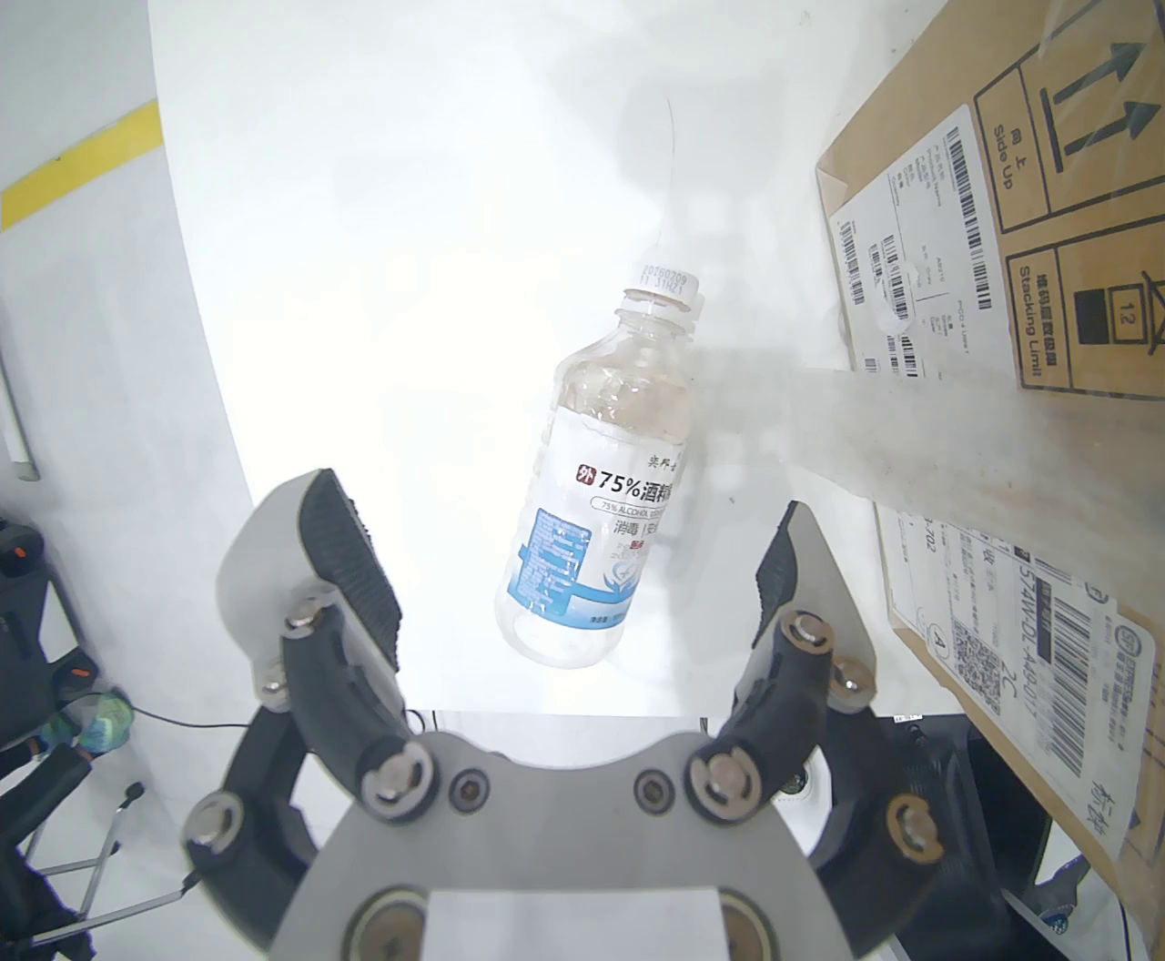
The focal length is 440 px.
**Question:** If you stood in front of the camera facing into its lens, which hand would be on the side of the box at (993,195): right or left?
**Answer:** left

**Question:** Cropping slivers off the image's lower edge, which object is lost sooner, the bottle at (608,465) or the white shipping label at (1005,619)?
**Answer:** the white shipping label

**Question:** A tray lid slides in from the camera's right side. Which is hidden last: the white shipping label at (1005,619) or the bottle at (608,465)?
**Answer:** the bottle

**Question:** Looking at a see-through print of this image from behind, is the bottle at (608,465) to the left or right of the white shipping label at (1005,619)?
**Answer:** right

